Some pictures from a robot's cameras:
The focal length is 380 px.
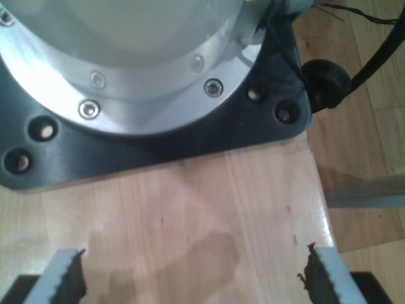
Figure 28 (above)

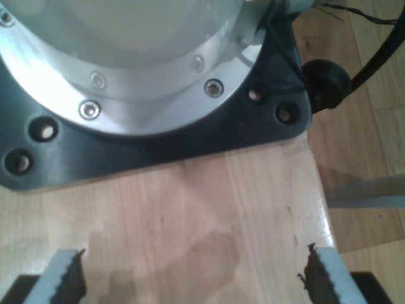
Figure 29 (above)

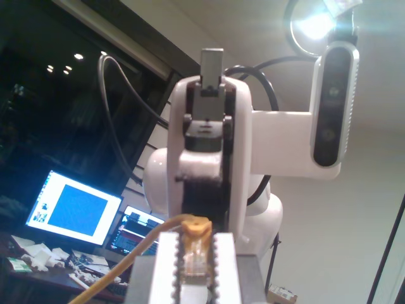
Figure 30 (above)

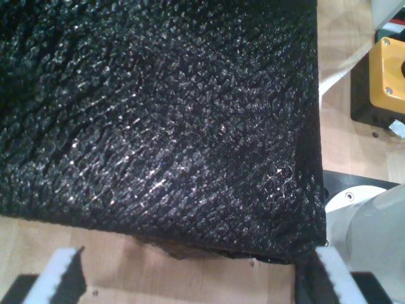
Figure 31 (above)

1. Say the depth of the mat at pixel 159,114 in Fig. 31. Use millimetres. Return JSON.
{"estimate_mm": 261}
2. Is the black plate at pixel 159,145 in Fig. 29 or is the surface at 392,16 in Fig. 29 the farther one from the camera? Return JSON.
{"estimate": "surface at 392,16 in Fig. 29"}
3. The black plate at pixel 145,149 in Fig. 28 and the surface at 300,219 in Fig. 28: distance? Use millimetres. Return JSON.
{"estimate_mm": 80}
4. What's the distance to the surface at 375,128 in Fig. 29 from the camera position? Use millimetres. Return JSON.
{"estimate_mm": 965}
